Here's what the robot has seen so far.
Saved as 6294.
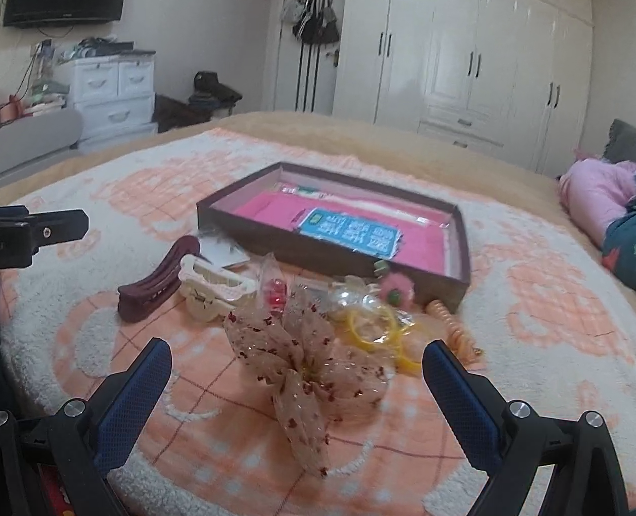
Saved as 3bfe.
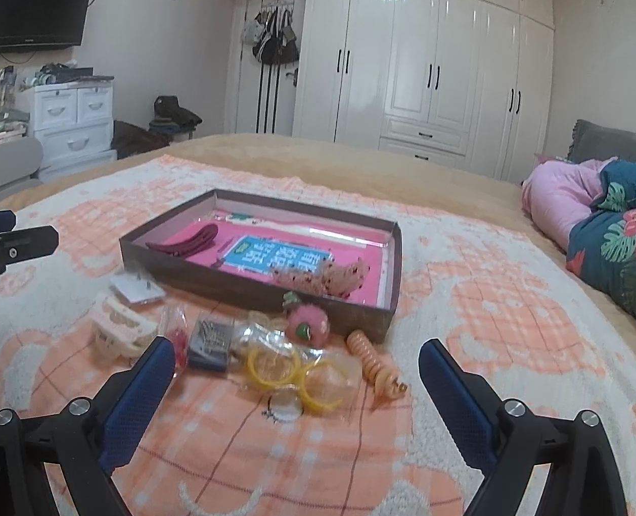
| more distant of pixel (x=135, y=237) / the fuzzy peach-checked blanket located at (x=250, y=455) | Pixel (x=135, y=237). |
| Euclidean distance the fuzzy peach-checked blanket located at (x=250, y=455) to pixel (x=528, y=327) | 34 cm. |
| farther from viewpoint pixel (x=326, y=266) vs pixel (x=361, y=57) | Pixel (x=361, y=57). |
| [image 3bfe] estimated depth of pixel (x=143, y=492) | 11 cm. |
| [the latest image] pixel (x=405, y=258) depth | 42 cm. |
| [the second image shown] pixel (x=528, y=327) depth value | 31 cm. |
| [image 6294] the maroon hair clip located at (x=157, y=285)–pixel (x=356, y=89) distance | 276 cm. |
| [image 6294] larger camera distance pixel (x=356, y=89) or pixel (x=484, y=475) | Pixel (x=356, y=89). |
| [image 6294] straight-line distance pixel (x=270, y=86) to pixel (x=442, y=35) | 202 cm. |
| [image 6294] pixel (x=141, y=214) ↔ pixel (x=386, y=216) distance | 35 cm. |
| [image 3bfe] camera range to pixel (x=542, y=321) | 32 cm. |
